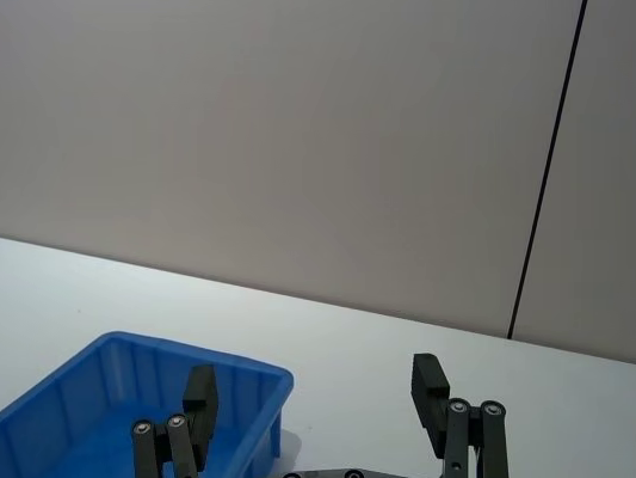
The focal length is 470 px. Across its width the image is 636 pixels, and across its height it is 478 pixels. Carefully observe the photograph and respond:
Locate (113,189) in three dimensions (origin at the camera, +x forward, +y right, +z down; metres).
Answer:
(0.676, -0.298, -0.072)

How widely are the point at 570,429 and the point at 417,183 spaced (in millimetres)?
286

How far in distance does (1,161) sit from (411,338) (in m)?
0.68

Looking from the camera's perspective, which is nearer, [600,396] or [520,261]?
[600,396]

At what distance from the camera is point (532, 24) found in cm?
45.4

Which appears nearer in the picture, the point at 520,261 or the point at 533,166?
the point at 533,166

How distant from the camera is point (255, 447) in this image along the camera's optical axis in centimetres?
30.2

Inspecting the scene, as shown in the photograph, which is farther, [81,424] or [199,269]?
[199,269]

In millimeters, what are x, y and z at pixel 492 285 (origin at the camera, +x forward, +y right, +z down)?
(553, 203, 54)

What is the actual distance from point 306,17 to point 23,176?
516mm

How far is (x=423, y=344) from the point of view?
54.0 centimetres

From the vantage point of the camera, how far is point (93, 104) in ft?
2.09

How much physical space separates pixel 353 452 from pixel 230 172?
14.69 inches

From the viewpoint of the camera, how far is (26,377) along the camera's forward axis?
1.485 feet

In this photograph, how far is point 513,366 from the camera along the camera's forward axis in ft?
1.66

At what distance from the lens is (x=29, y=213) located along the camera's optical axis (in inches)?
29.43

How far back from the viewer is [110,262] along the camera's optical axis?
709 mm
